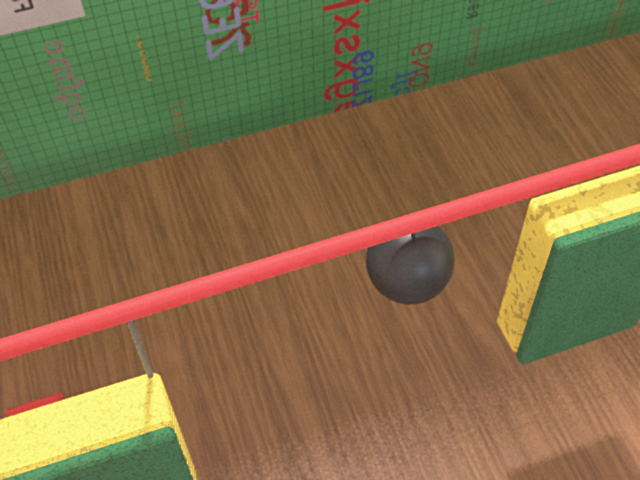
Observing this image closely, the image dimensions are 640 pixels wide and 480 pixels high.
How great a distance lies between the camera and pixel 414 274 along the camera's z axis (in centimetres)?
33.2

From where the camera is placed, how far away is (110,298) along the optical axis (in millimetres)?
532

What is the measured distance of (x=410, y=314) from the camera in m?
0.522

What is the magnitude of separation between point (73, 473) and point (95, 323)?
6.5 cm

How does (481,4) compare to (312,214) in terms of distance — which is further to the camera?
(481,4)

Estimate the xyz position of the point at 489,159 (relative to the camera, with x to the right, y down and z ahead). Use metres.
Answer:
(0.115, -0.055, 0.592)

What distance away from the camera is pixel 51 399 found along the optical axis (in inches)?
18.89

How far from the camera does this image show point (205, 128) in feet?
2.172

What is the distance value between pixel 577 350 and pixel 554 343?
11.3 centimetres

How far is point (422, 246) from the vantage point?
332 mm

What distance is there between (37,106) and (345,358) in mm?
275

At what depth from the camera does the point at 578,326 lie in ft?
1.299

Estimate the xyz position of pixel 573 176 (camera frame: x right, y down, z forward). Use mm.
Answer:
(98, -24, 336)

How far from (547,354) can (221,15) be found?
0.319m

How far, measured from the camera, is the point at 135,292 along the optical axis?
53.4 centimetres

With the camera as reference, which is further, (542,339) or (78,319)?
(542,339)

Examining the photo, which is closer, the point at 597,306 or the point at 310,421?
the point at 597,306
